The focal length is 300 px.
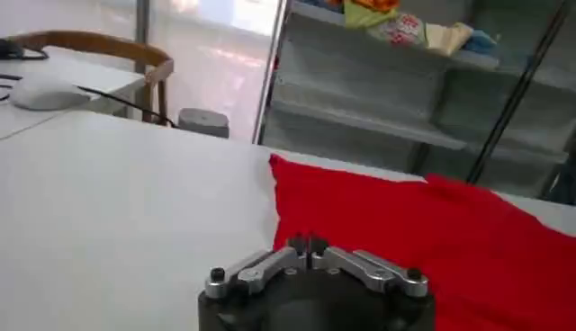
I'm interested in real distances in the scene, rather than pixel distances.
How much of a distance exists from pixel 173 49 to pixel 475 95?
157.5 centimetres

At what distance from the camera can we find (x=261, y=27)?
159.1 cm

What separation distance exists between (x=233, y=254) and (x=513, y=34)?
1.485 metres

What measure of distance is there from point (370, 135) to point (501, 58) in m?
0.667

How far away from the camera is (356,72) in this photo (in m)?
1.533

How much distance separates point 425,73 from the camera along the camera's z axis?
5.096 feet

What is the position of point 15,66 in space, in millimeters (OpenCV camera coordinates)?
(-582, -220, 629)

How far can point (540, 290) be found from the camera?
0.335m

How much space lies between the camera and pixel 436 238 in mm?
384

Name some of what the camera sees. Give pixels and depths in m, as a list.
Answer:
- white mouse (45,93): 0.458 m

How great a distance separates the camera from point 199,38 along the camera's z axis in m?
1.621

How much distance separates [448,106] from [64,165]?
1.648 m

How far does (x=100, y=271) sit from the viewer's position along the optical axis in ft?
0.744

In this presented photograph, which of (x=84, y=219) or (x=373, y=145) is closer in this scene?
(x=84, y=219)

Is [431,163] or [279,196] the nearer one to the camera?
[279,196]

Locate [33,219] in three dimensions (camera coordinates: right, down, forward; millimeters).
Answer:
(-224, 44, 258)

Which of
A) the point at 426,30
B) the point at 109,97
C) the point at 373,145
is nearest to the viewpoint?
the point at 109,97

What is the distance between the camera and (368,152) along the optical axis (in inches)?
66.82
